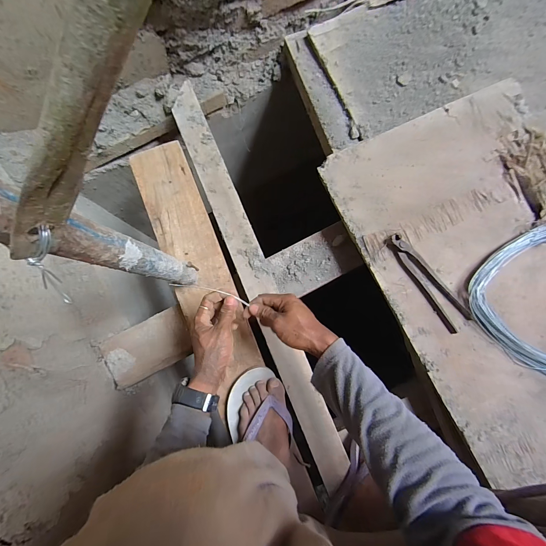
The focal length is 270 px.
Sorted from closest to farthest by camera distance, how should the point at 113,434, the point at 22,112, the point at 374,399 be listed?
the point at 374,399 < the point at 113,434 < the point at 22,112

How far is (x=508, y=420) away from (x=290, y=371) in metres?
0.410

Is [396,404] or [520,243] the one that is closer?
[396,404]

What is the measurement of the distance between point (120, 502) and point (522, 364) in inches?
26.62

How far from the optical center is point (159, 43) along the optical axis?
58.8cm

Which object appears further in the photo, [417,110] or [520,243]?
[417,110]

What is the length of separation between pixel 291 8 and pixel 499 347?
86.6 cm

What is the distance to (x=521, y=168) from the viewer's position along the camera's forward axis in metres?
0.586

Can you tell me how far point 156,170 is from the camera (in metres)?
0.578

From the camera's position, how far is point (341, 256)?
0.621 metres

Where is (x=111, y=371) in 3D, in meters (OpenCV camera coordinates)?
(-0.341, 0.209, 0.547)

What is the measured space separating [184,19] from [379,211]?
0.539 meters

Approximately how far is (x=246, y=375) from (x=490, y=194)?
612mm

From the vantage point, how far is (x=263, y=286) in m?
0.563

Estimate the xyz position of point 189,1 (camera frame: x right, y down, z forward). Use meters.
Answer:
(-0.154, -0.493, 0.525)

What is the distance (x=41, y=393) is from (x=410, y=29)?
1.039 m

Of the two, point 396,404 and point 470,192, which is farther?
point 470,192

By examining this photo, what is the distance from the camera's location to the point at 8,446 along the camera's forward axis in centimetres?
32.2

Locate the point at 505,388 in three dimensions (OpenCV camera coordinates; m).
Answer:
(0.441, 0.222, 0.521)

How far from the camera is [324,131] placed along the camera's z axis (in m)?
0.642

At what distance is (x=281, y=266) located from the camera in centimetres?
61.6

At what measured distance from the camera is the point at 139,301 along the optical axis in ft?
2.443

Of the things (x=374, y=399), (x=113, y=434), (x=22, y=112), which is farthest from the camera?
(x=22, y=112)
